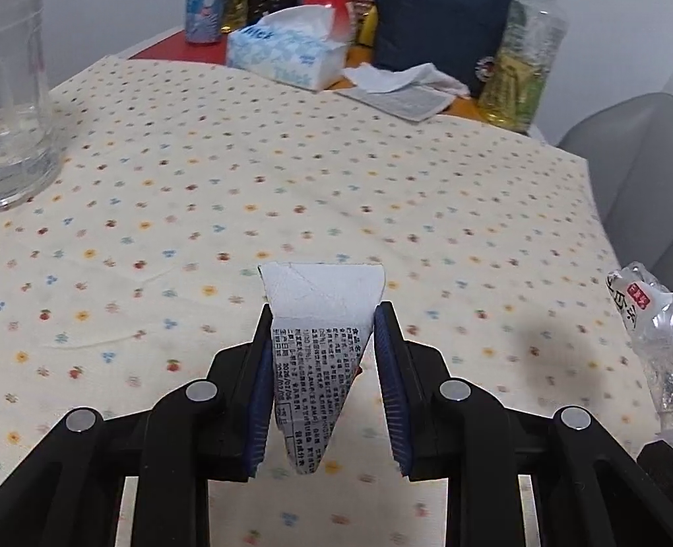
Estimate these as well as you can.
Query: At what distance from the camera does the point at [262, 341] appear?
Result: About 10.3 cm
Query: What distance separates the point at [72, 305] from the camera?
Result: About 20.8 cm
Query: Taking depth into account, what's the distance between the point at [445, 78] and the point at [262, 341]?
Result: About 56.5 cm
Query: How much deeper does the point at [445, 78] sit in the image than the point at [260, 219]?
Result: About 25.0 cm
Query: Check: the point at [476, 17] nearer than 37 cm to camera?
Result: Nope
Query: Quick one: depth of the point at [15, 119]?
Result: About 21.9 cm
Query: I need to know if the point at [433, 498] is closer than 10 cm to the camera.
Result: Nope
